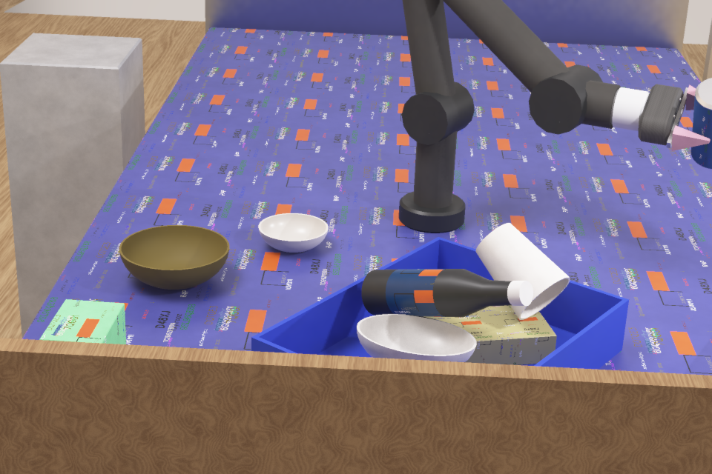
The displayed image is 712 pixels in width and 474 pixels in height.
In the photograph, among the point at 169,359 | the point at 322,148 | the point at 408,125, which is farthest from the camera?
the point at 322,148

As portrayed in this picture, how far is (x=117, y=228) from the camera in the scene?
1972 millimetres

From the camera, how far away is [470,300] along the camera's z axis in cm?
151.6

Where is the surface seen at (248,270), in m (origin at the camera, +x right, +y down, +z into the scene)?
(-0.158, 0.050, 1.848)

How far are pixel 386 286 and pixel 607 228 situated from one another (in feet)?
1.931

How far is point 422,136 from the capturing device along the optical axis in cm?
194.7

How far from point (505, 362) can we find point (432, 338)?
0.352 feet

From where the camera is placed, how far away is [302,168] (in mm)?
2243

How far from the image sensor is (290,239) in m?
1.946

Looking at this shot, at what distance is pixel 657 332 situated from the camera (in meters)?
1.716

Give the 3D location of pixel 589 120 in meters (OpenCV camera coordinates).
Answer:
(0.331, -0.165, 1.779)

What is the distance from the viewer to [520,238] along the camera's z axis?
1.625 m

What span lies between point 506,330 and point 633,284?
0.328m

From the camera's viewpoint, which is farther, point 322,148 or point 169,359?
point 322,148

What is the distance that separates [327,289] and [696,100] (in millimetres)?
574

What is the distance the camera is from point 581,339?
5.068 ft

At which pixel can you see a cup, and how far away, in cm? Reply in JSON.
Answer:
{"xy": [521, 264], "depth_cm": 160.0}

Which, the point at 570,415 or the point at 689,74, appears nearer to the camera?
the point at 570,415
